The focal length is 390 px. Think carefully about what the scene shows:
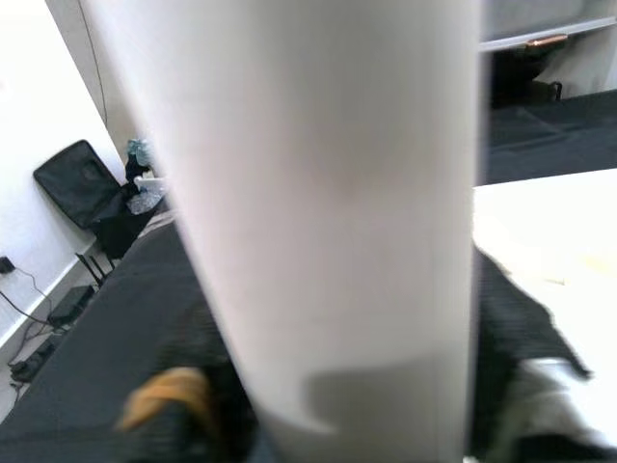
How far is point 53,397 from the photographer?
32.2 centimetres

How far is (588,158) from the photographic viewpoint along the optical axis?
1.597 ft

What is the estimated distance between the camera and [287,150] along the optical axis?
0.183 ft

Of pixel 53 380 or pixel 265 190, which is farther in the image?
pixel 53 380

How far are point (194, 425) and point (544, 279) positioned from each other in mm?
297

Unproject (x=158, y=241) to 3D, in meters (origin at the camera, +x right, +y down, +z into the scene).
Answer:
(-0.205, 0.017, 0.511)

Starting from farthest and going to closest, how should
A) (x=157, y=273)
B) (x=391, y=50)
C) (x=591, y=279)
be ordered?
(x=157, y=273), (x=591, y=279), (x=391, y=50)

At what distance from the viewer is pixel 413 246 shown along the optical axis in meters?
0.06

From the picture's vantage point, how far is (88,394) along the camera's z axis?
31.9 centimetres

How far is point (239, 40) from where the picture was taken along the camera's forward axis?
0.167ft

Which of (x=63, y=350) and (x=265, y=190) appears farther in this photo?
(x=63, y=350)

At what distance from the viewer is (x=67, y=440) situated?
0.941ft

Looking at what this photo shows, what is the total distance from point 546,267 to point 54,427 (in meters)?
0.40

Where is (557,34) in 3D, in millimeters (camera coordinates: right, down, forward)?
(417, -334, 669)

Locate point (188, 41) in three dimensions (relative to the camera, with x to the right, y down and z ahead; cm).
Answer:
(-1.7, -2.5, 5.2)

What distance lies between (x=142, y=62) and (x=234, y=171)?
2.1 cm

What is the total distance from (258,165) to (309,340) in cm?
2.7

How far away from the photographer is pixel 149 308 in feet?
1.31

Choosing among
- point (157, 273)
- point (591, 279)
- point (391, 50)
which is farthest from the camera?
point (157, 273)

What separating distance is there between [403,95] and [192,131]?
0.03 m

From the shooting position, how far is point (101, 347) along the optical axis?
0.36m

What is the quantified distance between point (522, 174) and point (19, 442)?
56.3cm

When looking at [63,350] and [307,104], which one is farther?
[63,350]
